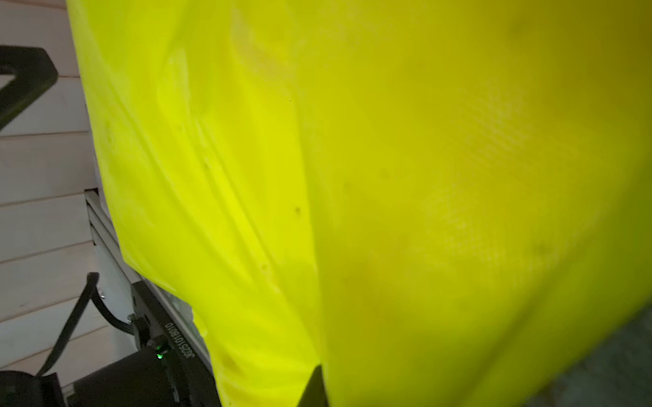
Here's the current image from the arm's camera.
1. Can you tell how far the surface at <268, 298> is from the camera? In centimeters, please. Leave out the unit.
9.7
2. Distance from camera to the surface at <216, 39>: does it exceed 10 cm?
no
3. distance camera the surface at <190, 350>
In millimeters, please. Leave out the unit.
250
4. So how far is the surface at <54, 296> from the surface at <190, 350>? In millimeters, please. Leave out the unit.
388
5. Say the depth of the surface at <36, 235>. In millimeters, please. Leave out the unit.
476
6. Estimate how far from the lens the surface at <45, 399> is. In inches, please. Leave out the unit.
8.6
